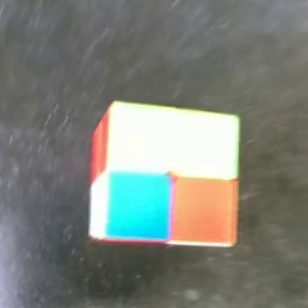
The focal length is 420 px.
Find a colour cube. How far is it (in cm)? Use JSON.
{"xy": [165, 177], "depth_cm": 15.5}
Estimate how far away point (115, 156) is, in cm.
15.2
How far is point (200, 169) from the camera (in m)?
0.16
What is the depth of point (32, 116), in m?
0.20
